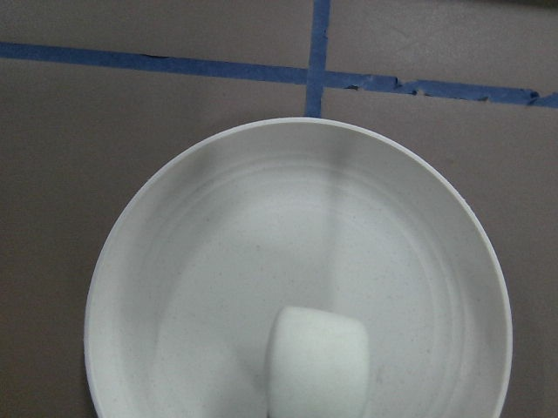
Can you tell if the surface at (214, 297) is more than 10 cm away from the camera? Yes
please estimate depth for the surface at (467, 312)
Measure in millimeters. Close to 208 mm.
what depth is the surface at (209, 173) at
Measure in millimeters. Roughly 215 mm from the viewpoint.
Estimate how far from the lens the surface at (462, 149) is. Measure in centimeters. Looks like 23.2 cm.
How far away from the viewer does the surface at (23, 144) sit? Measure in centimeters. Roughly 23.4 cm from the viewpoint.
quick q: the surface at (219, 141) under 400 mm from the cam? Yes
